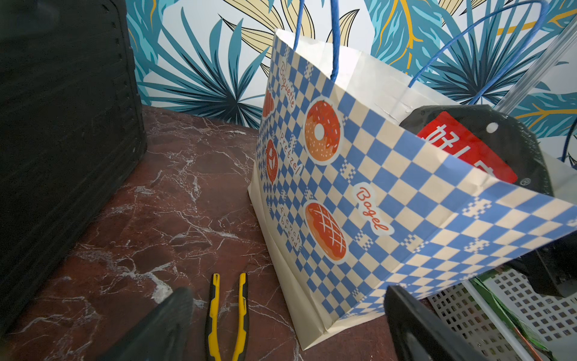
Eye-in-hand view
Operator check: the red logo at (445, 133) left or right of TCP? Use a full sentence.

Horizontally, the red logo at (445, 133) is offset from the gripper to the right.

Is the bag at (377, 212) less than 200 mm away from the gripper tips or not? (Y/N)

Y

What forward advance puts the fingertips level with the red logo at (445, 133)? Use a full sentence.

The along-axis distance from the fingertips to the red logo at (445, 133) works out to 0.150 m.

